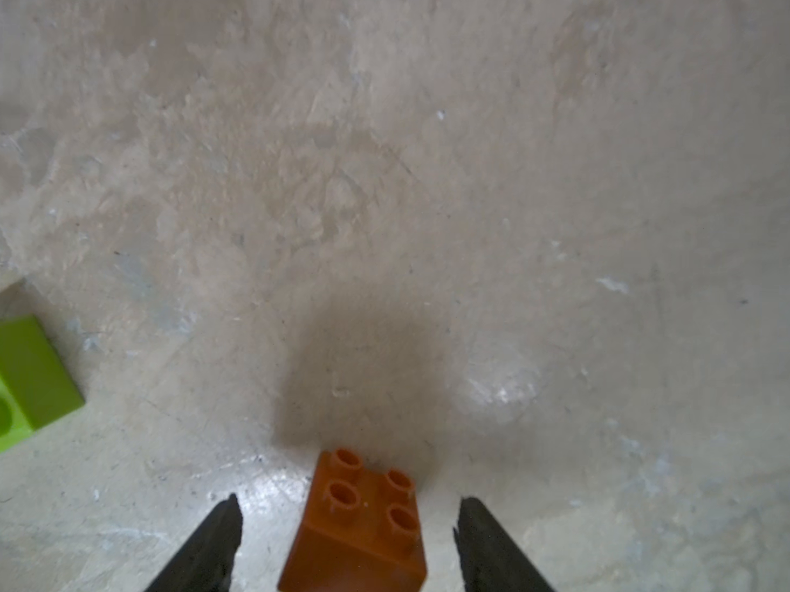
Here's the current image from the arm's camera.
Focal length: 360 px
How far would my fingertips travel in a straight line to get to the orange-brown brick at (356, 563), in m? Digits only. 0.013
